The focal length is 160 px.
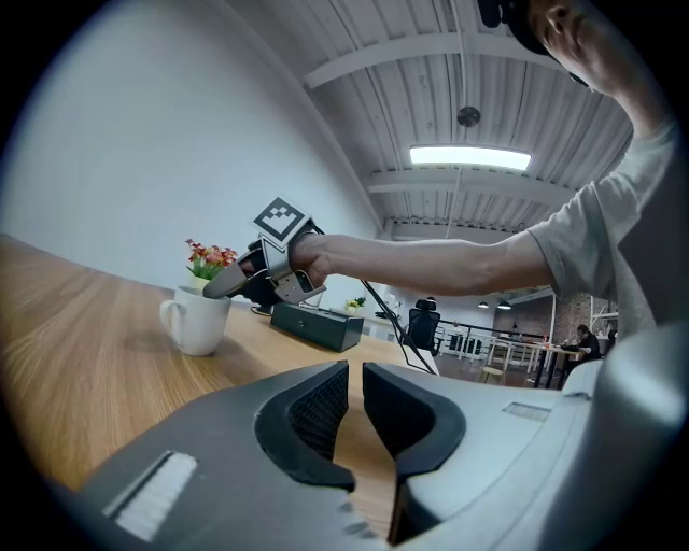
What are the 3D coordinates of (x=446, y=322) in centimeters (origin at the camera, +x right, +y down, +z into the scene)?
(262.8, 122.0, 387.3)

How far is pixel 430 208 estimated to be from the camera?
9.499 ft

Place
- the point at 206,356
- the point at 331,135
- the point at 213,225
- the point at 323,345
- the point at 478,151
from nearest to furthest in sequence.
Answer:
the point at 206,356
the point at 323,345
the point at 213,225
the point at 478,151
the point at 331,135

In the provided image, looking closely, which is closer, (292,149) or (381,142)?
(292,149)

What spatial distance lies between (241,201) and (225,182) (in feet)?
0.57

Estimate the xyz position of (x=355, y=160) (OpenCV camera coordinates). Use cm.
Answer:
(11.5, -166.1, 203.5)

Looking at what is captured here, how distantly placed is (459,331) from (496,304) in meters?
1.37

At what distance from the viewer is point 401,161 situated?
2.08m

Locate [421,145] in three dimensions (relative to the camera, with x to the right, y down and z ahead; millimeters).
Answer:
(718, -1279, 1250)

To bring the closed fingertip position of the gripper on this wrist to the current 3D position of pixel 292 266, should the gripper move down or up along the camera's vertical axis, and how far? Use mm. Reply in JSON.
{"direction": "up", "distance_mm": 68}

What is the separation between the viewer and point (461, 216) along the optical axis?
2.80 m

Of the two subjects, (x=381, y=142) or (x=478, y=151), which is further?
(x=381, y=142)

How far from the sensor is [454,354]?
358.5 cm

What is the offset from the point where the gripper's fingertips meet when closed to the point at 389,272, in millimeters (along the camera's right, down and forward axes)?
(45, -58, 96)

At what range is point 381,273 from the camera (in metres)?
0.21

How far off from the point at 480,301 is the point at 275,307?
5046mm

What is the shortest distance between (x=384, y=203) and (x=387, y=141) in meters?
1.42

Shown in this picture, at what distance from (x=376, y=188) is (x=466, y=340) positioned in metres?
4.31

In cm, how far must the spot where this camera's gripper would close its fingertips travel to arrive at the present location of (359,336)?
38.7

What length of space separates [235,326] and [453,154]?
2.03m

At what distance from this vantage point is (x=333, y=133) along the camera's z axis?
1503 millimetres

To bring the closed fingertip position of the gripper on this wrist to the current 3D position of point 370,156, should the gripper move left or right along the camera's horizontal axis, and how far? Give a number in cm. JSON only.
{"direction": "right", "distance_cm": 34.3}

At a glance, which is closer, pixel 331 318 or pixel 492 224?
pixel 331 318

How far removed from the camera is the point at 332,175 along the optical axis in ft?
5.90

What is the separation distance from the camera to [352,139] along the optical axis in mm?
1846

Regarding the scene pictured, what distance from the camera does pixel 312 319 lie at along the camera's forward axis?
1.321 feet

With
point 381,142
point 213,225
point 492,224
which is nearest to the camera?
point 213,225
